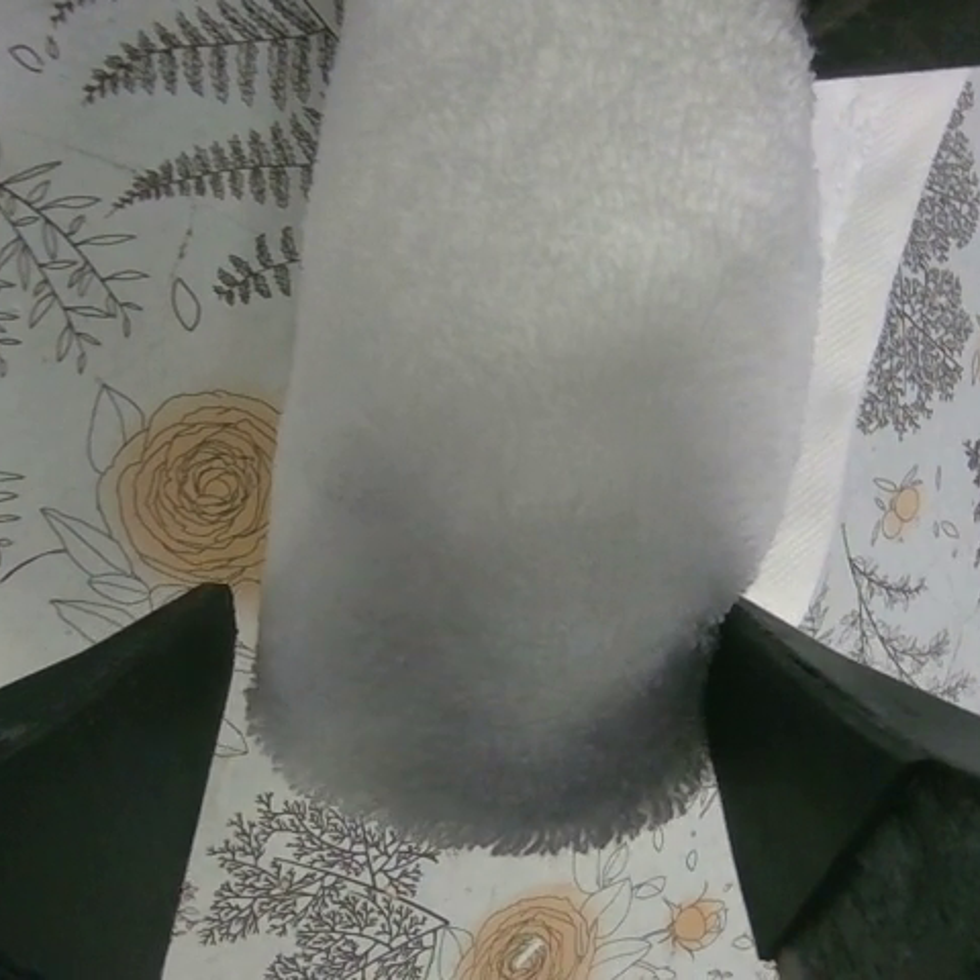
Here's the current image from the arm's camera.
How far do I need to slide sideways to line up with the towel at (x=542, y=417)? Answer: The sideways correction needed to align the end effector with the towel at (x=542, y=417) is 1.1 cm right.
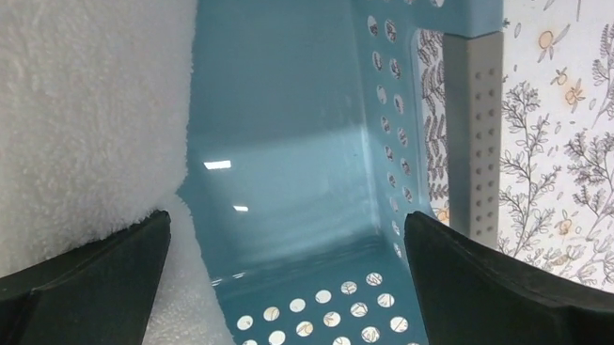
How far do I need to slide sideways to line up with the blue basket at (x=304, y=188)? Answer: The sideways correction needed to align the end effector with the blue basket at (x=304, y=188) is 0.8 cm right.
